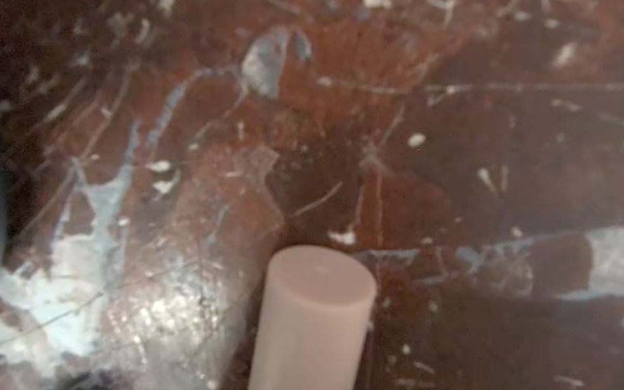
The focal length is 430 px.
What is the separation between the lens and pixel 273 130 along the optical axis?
0.247 ft

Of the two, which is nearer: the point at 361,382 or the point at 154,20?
the point at 154,20

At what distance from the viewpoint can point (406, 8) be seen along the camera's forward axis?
0.223ft

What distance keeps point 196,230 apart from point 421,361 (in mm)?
52

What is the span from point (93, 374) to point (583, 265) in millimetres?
102

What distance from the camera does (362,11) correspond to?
6.8cm

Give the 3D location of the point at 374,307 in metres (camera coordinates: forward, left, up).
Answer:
(0.086, -0.012, -0.021)

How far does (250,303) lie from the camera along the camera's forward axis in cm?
8.7

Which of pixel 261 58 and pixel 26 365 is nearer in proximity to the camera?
pixel 261 58

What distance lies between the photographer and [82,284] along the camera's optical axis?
0.087m

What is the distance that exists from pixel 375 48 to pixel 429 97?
0.012m

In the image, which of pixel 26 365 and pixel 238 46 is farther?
pixel 26 365

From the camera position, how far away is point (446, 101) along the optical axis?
72 millimetres

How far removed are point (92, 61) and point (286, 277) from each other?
47 mm

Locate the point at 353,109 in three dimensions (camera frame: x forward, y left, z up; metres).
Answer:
(0.074, -0.007, 0.013)

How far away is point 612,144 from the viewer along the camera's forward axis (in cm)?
7.3

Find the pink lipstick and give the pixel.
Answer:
(308, 334)

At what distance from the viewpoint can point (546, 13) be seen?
0.067 m
